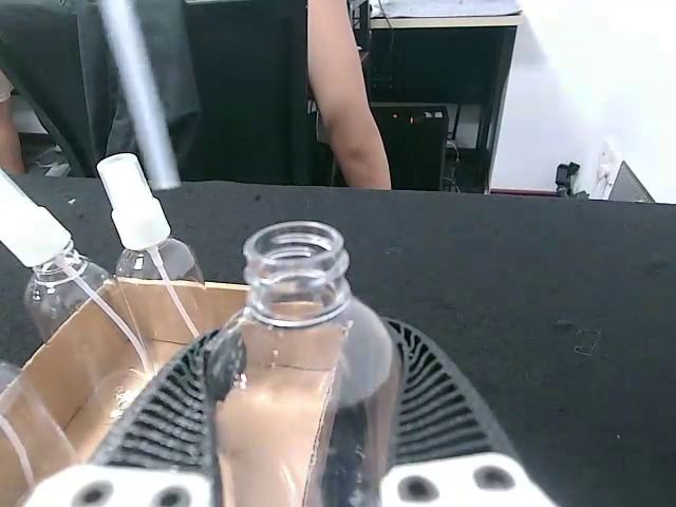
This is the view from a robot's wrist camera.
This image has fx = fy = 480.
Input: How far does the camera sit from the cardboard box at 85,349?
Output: 24.9cm
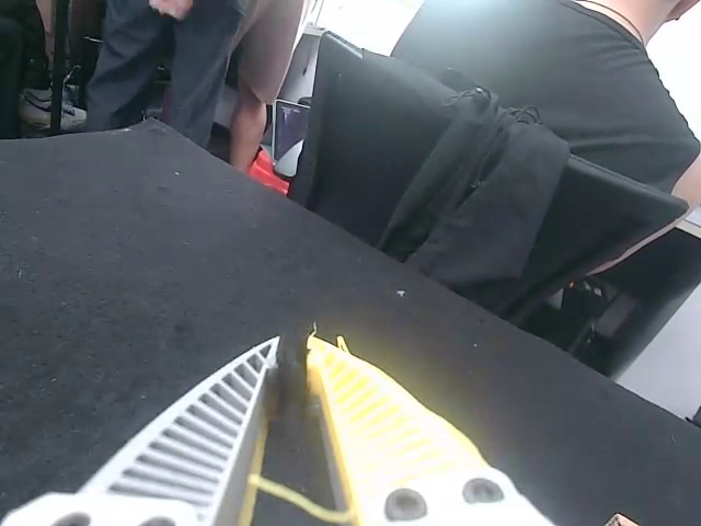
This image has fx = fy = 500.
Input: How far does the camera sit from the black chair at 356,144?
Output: 63.2cm
